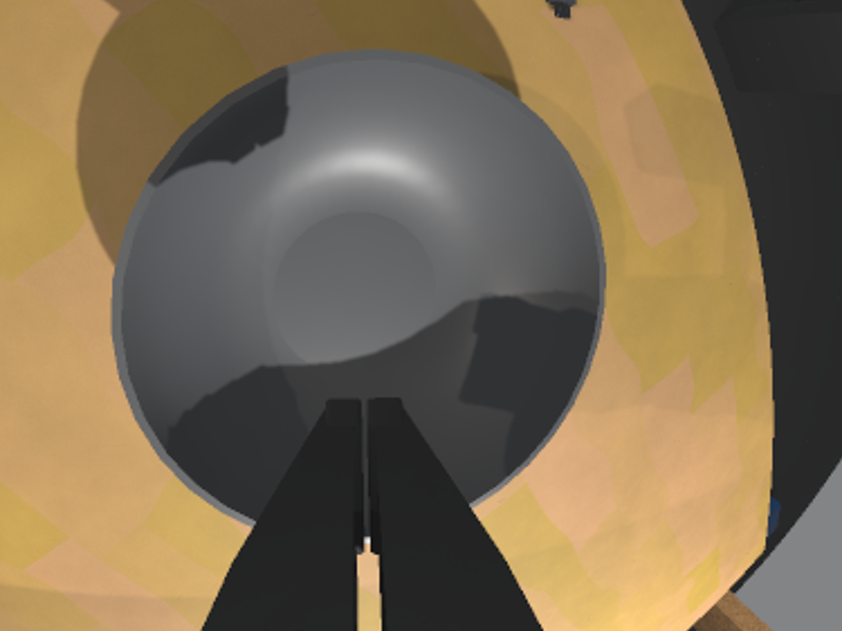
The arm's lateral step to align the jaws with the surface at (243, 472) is 4.3 cm left.
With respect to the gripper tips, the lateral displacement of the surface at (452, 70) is 2.6 cm right.
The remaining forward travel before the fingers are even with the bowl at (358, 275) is 7.8 cm.
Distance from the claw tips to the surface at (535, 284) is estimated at 10.0 cm.
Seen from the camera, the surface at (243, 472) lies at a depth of 15.8 cm.
